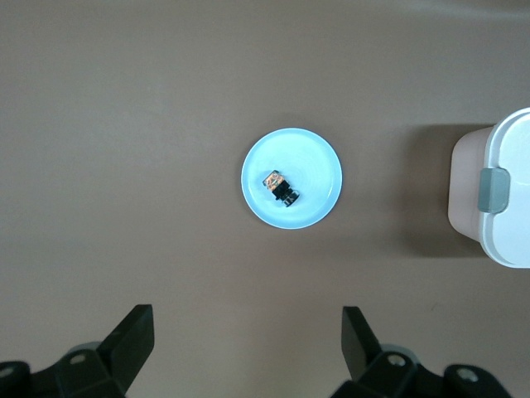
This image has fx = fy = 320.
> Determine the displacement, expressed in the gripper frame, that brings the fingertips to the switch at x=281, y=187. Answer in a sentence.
The move is 0.034 m right, 0.052 m up and 0.423 m forward.
